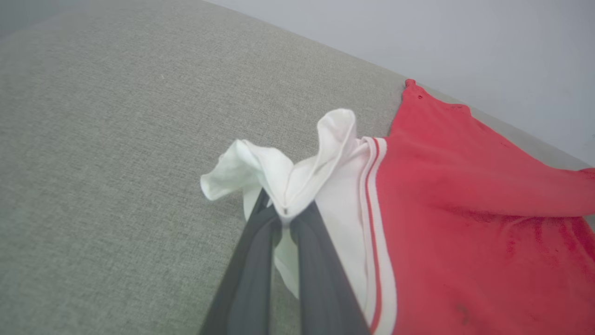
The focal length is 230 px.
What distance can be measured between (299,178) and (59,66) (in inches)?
10.46

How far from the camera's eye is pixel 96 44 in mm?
232

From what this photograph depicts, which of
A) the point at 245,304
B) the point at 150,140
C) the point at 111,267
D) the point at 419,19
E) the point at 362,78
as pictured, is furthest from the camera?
the point at 419,19

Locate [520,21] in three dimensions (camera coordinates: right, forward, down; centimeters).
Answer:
(44.6, 42.6, -27.4)

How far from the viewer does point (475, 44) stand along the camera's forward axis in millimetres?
502

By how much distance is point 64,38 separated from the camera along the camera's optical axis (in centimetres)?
23.0

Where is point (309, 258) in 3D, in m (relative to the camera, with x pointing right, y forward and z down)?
(0.004, 0.064, 0.028)

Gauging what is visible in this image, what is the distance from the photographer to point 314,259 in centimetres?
6.3

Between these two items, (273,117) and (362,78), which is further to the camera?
(362,78)

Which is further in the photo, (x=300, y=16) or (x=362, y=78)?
(x=300, y=16)

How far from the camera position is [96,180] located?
147 millimetres

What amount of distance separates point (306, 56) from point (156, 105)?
22.3 centimetres

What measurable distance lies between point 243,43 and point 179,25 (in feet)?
0.28

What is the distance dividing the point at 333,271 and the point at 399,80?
38.0cm

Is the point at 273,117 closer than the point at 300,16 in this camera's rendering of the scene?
Yes

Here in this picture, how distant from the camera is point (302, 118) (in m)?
0.24

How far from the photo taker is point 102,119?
174 mm

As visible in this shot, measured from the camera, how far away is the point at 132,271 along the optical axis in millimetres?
126

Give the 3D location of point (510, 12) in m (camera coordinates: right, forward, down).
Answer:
(0.427, 0.428, -0.291)

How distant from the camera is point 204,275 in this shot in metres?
0.13

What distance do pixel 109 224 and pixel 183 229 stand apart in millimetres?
43

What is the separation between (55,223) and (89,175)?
0.112 ft

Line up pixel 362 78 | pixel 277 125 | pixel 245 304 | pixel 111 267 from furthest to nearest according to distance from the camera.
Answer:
pixel 362 78 → pixel 277 125 → pixel 111 267 → pixel 245 304
